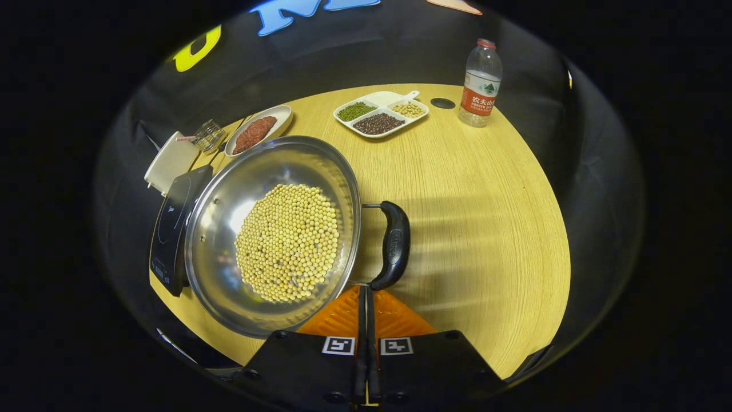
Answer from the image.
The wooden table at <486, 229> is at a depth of 18.9 centimetres.
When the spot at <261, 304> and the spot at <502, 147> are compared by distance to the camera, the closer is the spot at <261, 304>.
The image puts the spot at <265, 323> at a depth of 14.7 centimetres.
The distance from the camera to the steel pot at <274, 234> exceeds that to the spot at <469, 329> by 10.0 centimetres.
